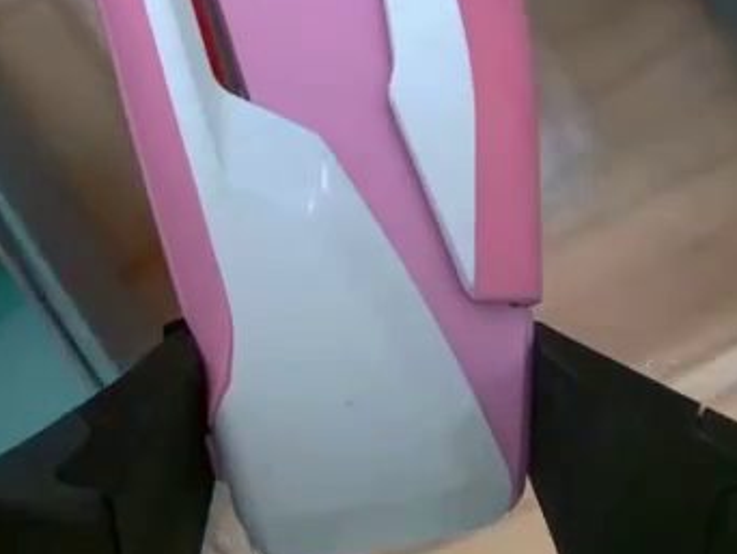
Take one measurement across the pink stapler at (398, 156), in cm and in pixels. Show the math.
True size ≈ 4.6 cm
Edges: (156, 217), (535, 122)
Size in the image = √((535 - 156)² + (217 - 122)²) = 391 px
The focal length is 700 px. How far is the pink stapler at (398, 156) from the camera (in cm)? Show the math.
Depth = focal length × true size / size in the image = 700 × 4.6 / 391 = 8.2 cm
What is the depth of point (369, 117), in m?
0.079
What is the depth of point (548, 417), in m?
0.089
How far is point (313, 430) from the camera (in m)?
0.085
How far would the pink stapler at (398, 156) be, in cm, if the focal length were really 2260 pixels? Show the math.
Depth = focal length × true size / size in the image = 2260 × 4.6 / 391 = 26.6 cm
